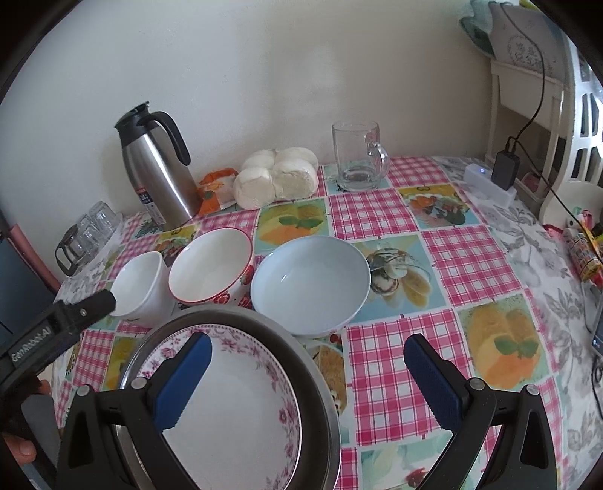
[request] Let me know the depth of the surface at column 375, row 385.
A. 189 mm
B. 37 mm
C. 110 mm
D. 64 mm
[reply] A
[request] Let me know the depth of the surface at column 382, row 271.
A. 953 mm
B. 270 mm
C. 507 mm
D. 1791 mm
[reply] B
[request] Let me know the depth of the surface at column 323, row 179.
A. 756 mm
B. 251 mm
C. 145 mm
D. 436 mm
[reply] D
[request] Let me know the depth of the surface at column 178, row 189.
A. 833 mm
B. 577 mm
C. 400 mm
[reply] C
